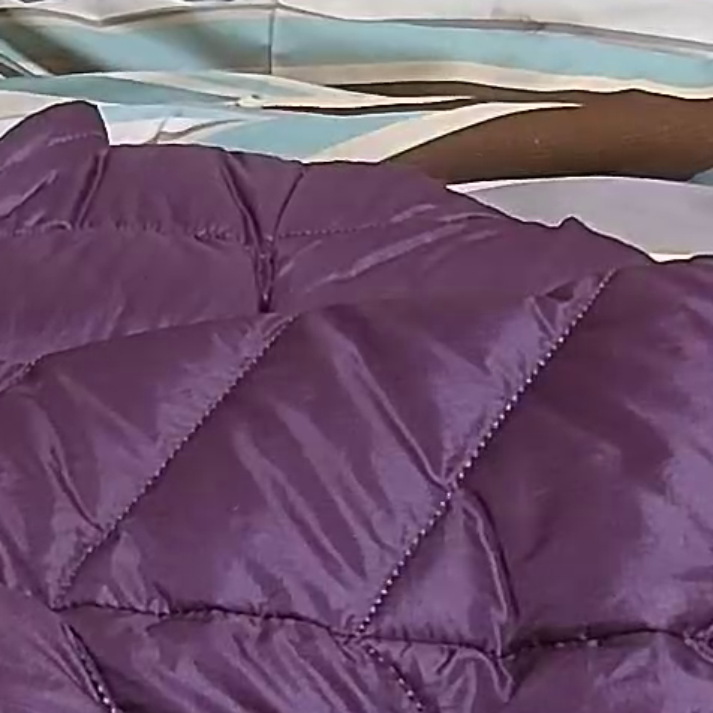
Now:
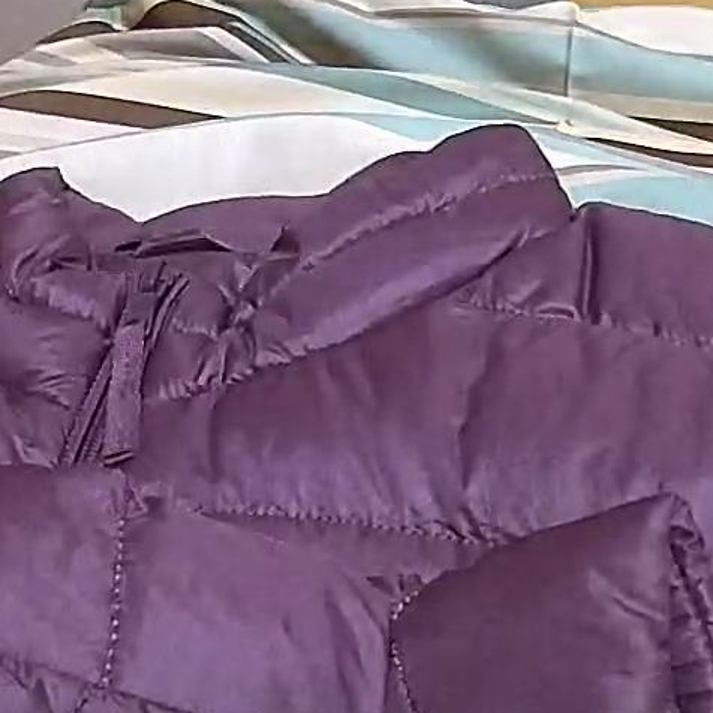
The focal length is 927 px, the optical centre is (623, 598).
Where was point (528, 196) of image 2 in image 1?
[73, 148]
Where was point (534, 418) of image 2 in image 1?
[0, 301]
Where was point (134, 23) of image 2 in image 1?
out of view
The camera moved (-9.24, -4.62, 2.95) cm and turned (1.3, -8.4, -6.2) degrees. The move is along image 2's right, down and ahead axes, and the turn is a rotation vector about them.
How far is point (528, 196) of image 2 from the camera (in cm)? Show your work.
In image 1: (73, 148)
Lens distortion: too large to triangulate
Estimated depth ≈ 20.6 cm
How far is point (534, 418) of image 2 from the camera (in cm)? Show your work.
In image 1: (0, 301)
Lens distortion: too large to triangulate
Estimated depth ≈ 15.9 cm
